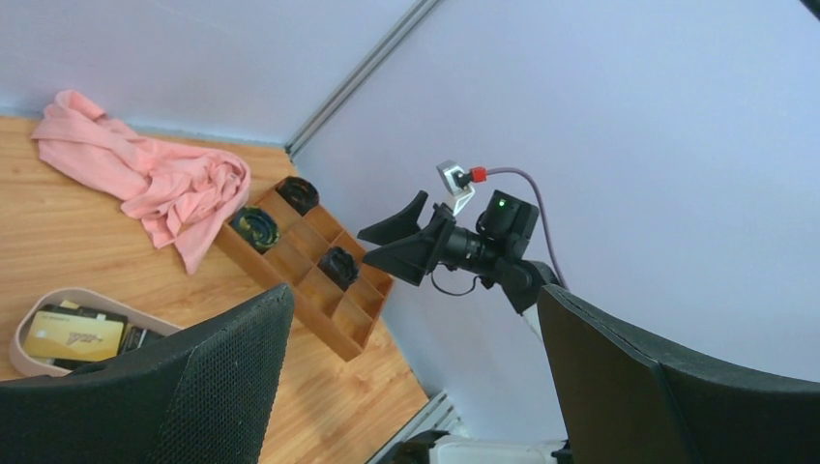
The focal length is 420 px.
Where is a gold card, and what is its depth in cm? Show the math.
Position in the image: (67, 337)
Edges: (70, 358), (76, 316)
Span in the image = √((76 − 70)² + (358 − 316)²) = 42 px
True span ≈ 5.0 cm
Distance from the camera = focal length × true span / span in the image = 420 × 5.0 / 42 = 50.0 cm
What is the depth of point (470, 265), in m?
0.591
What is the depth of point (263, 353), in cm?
12.0
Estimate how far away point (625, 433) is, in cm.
8.6
